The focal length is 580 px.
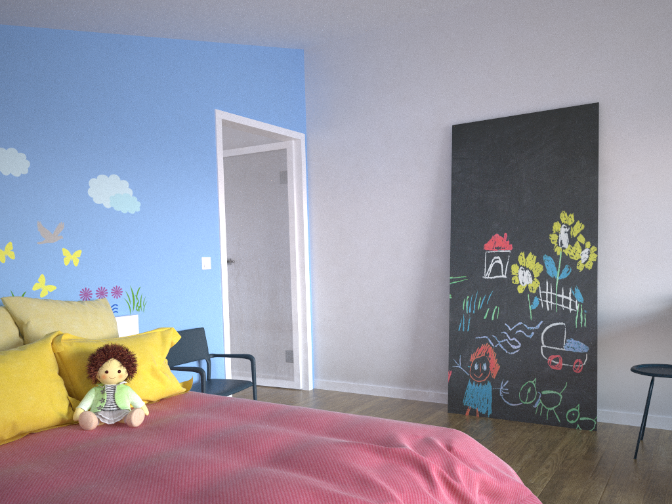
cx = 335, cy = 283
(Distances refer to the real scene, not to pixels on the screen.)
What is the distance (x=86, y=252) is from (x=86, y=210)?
0.23 meters

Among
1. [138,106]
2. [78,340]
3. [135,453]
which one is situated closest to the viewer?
[135,453]

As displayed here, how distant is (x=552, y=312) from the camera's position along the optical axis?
12.1ft

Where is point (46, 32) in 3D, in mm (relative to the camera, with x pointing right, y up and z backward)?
(-1465, 1272, -2938)

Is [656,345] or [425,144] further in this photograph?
[425,144]

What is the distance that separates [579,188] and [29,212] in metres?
3.14

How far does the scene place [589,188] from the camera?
3604 mm

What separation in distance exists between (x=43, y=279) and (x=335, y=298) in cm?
236

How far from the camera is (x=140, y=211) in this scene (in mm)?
3426

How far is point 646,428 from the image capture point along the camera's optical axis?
11.7ft

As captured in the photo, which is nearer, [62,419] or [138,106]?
[62,419]

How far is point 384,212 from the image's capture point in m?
4.48

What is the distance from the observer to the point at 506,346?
384 centimetres

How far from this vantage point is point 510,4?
3885 millimetres

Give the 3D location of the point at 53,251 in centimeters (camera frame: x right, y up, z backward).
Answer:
(-144, 17, -297)

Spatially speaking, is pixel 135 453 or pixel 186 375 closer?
pixel 135 453

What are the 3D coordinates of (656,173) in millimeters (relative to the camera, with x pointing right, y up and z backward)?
(1919, 661, -3478)

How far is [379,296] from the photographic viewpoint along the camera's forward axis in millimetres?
4541

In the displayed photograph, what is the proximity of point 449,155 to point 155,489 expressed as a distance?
10.6 ft

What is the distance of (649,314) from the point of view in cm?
354

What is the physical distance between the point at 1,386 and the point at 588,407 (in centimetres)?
314

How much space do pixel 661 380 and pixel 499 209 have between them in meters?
1.44

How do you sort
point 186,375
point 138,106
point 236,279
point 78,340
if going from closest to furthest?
point 78,340 < point 138,106 < point 186,375 < point 236,279
